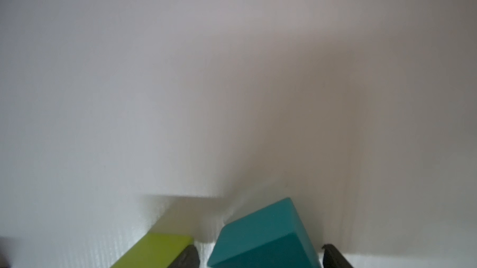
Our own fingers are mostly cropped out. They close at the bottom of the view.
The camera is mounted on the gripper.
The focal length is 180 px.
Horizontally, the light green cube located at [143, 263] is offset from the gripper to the left.
